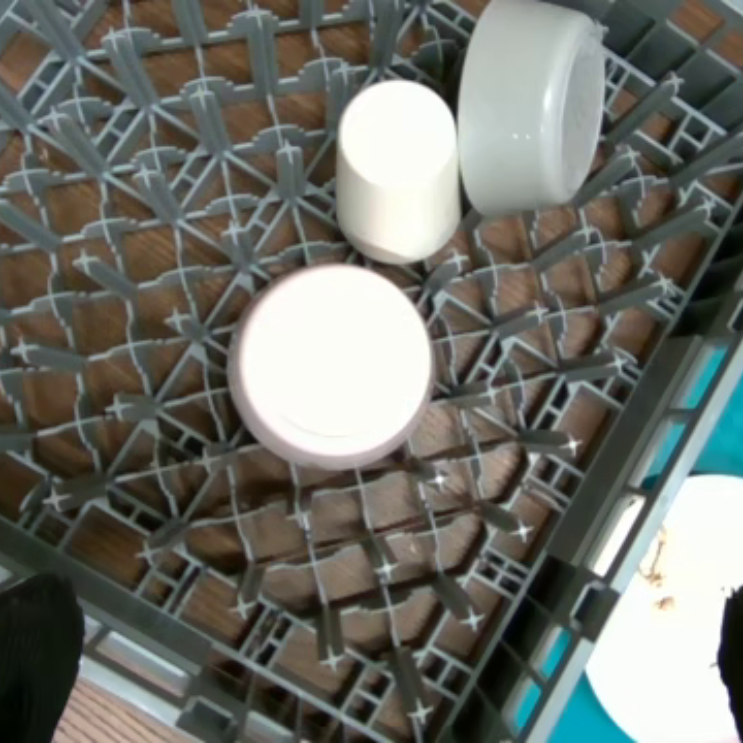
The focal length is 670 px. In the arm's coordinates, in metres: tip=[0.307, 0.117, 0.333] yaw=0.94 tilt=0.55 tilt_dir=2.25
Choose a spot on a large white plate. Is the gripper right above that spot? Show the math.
Large white plate: pixel (739, 539)
Where the gripper would land: (319, 466)
Gap right in the picture ≈ 0.284 m
Gap up in the picture ≈ -0.051 m
Picture right, in the arm's axes = (cos(yaw), sin(yaw)) = (cos(0.94), sin(0.94)) = (0.590, 0.808)
Picture up, in the arm's axes = (-sin(yaw), cos(yaw)) = (-0.808, 0.590)
Move = gap right · picture right + gap up · picture up = 0.284 · (0.590, 0.808) + (-0.051) · (-0.808, 0.590) = (0.209, 0.199) m
Goal = tip + move = (0.307, 0.117) + (0.209, 0.199) = (0.516, 0.316) m
Length of the move = √(0.209² + 0.199²) = 0.289 m
Lined up (within 0.02 m)? 0.289 ≥ 0.02, so no
